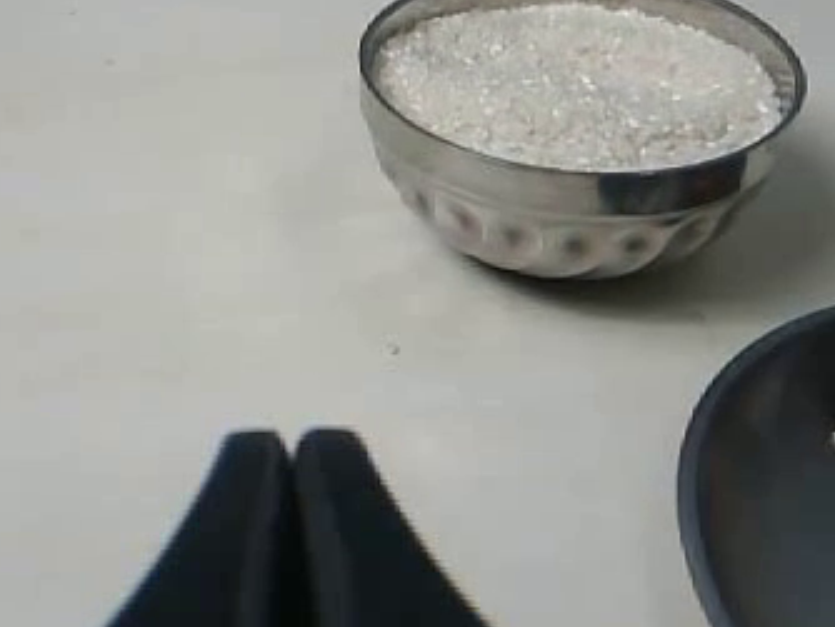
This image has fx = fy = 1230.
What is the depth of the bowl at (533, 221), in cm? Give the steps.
True size ≈ 12.7 cm
Opposite edges: (366, 121), (791, 121)
Size in the image = 791 - 366 = 425 px
Depth = focal length × true size / size in the image = 1230 × 12.7 / 425 = 36.8 cm
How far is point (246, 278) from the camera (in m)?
0.408
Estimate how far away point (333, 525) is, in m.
0.095
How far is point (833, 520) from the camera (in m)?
0.320
